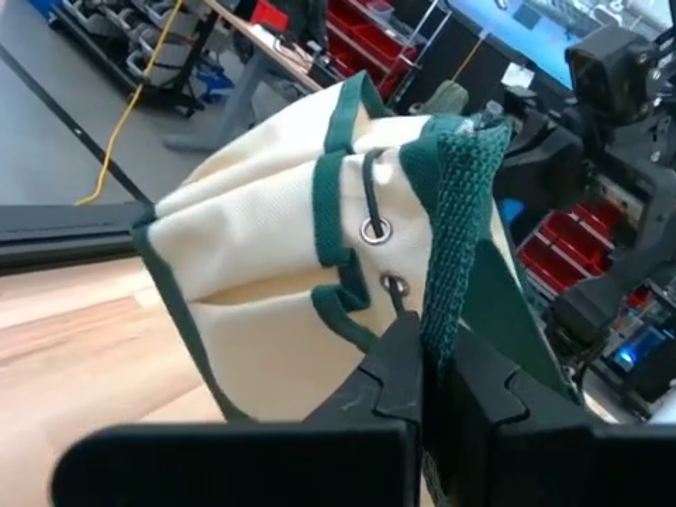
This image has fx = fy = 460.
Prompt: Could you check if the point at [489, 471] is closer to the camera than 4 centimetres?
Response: No

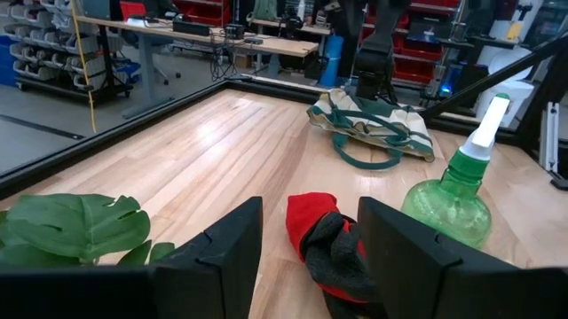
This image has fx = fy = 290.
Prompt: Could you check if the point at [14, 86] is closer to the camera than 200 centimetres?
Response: No

